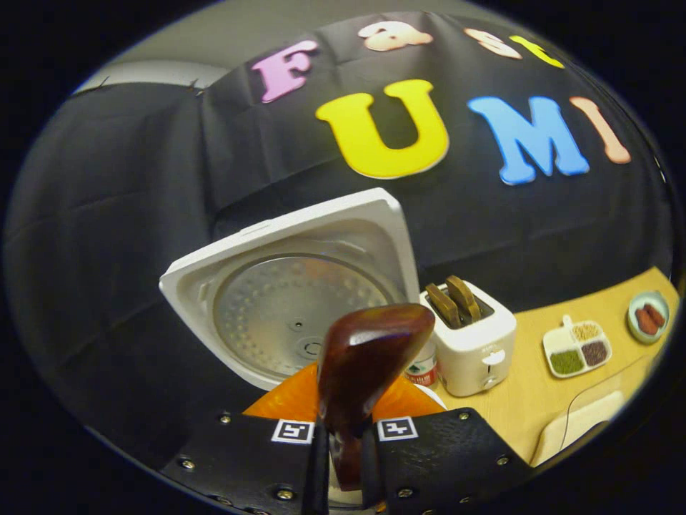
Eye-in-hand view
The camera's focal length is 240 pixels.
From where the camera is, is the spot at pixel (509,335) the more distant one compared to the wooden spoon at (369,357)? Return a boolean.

True

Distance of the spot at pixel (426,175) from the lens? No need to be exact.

Around 0.51m.

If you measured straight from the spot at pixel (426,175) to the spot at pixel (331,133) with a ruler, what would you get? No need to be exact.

Around 0.29m.

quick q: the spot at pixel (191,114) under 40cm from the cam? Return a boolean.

False

